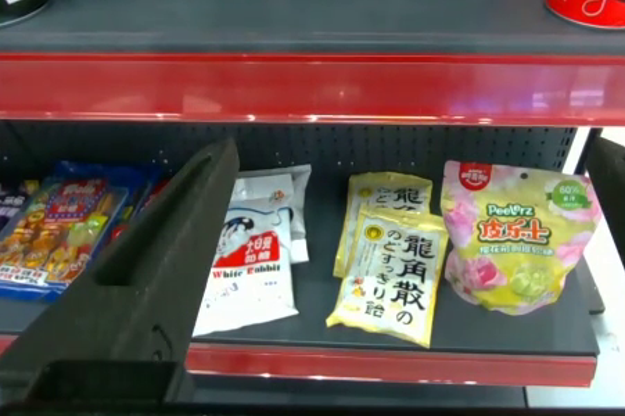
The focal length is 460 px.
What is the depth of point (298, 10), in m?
0.29
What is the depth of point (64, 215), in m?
0.68
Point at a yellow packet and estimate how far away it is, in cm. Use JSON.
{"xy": [399, 244], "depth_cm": 64.7}
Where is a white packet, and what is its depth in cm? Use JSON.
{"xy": [248, 291], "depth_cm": 59.9}
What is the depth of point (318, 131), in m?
0.72
